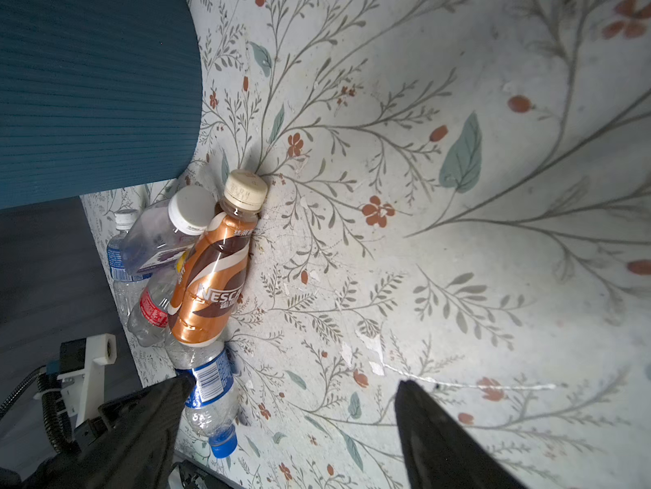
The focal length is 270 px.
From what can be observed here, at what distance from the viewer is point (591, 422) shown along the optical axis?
5.32 inches

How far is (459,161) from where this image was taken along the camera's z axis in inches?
5.49

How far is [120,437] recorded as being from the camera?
0.06 meters

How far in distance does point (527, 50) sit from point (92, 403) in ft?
1.33

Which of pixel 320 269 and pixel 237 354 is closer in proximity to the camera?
pixel 320 269

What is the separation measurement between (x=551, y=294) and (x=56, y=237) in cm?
92.6

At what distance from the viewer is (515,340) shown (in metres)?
0.14

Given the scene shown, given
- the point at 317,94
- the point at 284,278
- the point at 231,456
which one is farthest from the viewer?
the point at 231,456

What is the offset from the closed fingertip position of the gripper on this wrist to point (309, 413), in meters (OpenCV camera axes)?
(-0.003, 0.096, 0.158)

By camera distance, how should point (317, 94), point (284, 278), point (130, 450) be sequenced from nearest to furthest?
point (130, 450), point (317, 94), point (284, 278)

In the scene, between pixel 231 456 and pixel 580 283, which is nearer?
pixel 580 283

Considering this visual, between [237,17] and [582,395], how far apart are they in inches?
11.45

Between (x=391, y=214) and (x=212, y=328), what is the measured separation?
188mm

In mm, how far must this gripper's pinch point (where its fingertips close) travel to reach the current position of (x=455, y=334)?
106

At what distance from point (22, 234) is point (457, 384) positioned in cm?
91.0

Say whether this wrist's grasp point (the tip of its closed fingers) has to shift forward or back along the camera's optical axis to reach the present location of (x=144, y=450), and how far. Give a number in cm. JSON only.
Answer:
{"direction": "back", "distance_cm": 2.8}

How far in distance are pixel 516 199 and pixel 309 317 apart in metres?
0.15

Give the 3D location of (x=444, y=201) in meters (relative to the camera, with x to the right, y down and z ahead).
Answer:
(0.059, -0.021, 0.148)

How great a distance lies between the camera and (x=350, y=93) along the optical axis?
162 millimetres

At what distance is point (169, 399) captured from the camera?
8.0 cm

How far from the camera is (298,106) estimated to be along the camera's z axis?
0.18 metres

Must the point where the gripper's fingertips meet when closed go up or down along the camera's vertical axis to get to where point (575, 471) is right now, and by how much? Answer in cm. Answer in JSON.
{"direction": "down", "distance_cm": 4.8}

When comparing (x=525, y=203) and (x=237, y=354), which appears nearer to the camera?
(x=525, y=203)

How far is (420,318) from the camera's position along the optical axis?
169mm

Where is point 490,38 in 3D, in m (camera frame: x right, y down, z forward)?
(0.068, -0.081, 0.123)

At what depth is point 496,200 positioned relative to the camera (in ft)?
0.44

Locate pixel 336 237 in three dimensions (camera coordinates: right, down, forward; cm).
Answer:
(0.6, -0.4, 19.2)
